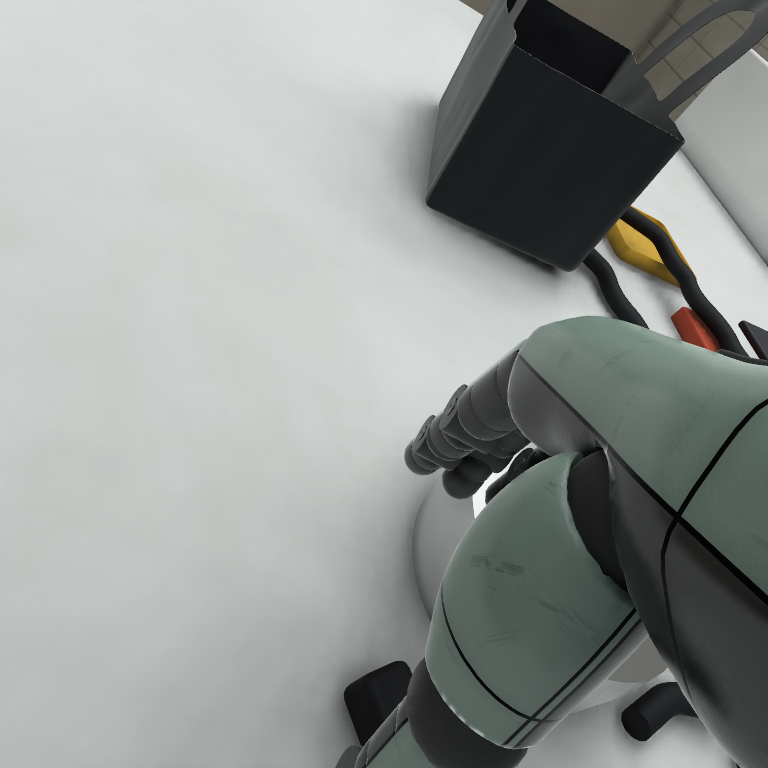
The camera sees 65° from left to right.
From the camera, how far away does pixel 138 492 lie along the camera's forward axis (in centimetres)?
22.6

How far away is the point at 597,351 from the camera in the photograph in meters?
0.105

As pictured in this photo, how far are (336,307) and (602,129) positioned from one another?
24.2 cm

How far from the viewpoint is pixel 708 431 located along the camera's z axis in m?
0.069

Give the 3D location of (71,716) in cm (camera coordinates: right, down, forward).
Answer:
(-9.2, 9.8, 17.6)

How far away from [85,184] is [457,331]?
231mm

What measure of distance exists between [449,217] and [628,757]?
38.2 centimetres

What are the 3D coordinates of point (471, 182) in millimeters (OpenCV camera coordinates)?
(68, -155, 463)

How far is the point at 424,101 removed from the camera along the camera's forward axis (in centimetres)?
62.7

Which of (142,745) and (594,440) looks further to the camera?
(142,745)

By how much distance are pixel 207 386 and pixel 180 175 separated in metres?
0.154

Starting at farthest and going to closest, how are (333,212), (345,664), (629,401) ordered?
(333,212)
(345,664)
(629,401)

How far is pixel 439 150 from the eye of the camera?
508 mm

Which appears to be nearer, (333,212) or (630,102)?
(333,212)

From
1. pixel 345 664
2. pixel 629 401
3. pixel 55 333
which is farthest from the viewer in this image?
pixel 55 333

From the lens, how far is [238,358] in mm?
290

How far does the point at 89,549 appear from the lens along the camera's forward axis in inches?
8.10

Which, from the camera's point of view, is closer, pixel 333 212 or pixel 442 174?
pixel 333 212

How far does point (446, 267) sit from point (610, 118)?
0.153 m

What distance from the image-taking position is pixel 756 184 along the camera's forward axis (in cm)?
97.0

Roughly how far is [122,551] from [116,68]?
12.89 inches

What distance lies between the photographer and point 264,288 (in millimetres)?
330

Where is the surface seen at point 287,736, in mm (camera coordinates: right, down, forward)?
(-32, 118, 201)
